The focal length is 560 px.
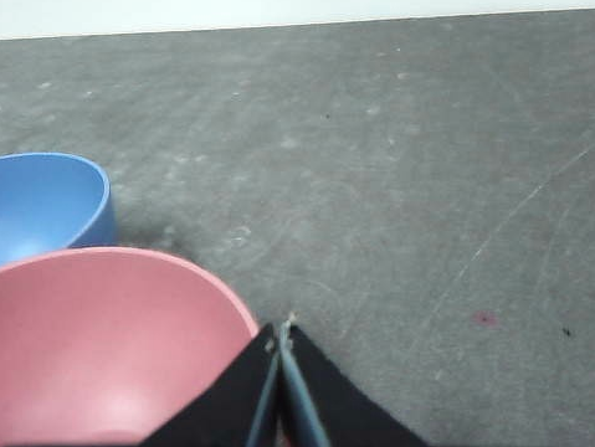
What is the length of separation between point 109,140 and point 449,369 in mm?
387

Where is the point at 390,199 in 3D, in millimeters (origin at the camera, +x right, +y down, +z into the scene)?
(64, -17, 388)

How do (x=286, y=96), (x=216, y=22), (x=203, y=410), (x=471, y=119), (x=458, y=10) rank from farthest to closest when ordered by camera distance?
(x=216, y=22) > (x=458, y=10) > (x=286, y=96) > (x=471, y=119) > (x=203, y=410)

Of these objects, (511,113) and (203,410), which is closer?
(203,410)

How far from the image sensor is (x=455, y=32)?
26.23 inches

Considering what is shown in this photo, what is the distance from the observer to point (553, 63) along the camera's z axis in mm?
550

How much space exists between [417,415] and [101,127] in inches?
17.13

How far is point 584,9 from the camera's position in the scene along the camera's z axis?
0.680 m

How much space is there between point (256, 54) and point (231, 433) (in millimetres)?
658

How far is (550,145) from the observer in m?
0.422

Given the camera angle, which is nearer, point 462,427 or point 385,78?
point 462,427

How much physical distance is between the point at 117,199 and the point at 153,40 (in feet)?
1.448

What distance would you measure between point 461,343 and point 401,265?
66 millimetres

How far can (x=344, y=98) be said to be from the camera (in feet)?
1.785

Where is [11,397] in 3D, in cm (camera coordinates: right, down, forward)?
(-11.6, 7.1, 22.5)

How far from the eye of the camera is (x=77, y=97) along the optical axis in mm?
633

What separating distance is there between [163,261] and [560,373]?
0.602 feet

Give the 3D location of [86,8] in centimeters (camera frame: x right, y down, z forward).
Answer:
(-31.8, -32.5, 84.1)

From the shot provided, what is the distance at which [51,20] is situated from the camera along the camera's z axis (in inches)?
34.12

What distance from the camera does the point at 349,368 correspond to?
0.272 meters

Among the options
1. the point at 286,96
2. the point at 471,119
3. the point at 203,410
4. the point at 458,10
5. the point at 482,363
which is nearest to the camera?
the point at 203,410

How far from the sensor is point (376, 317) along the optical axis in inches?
11.73

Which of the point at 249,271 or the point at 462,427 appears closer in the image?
the point at 462,427
